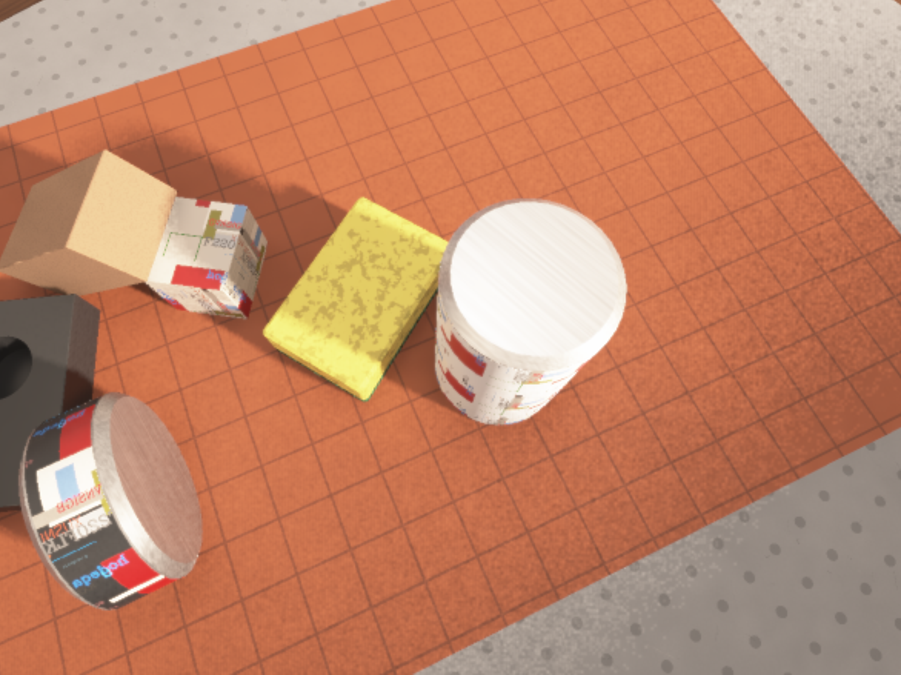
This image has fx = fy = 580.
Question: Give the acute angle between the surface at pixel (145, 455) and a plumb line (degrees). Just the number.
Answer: 0

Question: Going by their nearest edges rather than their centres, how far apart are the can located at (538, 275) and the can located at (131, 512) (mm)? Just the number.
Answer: 132

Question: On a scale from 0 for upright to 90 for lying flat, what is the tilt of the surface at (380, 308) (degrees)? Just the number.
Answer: 90

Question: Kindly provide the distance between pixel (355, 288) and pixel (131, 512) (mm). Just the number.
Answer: 140

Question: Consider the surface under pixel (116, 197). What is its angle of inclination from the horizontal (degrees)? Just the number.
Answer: 55

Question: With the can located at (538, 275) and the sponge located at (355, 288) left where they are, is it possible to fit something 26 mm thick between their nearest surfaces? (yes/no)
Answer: no

